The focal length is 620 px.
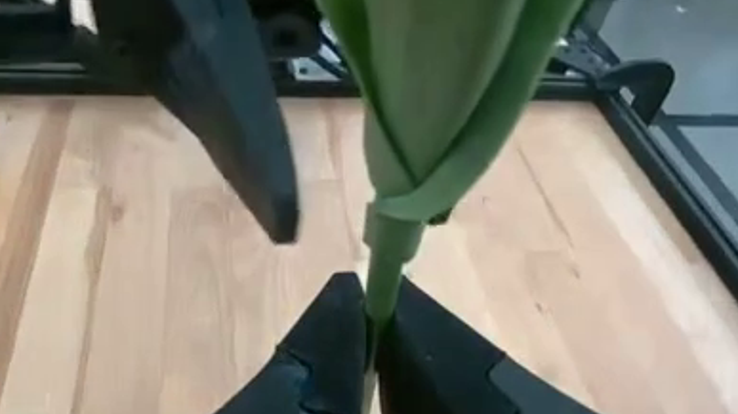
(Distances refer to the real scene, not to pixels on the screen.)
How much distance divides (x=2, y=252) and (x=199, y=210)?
0.478 feet

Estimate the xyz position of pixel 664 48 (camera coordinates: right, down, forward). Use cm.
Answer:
(124.3, -67.1, 268.6)

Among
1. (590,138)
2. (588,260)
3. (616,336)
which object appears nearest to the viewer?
(616,336)

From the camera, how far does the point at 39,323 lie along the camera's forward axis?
1.292 ft

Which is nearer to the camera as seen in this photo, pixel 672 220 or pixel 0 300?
pixel 0 300

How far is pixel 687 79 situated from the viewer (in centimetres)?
252.9

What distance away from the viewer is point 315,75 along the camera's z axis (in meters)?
0.608

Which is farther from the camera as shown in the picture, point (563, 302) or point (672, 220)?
point (672, 220)

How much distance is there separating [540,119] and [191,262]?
1.289 ft

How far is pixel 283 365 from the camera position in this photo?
7.0cm

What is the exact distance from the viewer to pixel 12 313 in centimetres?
39.5

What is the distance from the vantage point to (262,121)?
0.354 ft

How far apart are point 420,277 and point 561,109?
30.0cm

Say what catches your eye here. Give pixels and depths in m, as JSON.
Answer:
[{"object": "stem", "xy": [384, 281], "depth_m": 0.090}]

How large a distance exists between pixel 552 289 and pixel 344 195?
18.1 centimetres

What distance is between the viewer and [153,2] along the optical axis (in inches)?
4.78

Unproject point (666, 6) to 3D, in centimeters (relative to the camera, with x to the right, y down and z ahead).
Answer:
(139.7, -94.7, 299.1)

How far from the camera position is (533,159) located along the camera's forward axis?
604 millimetres
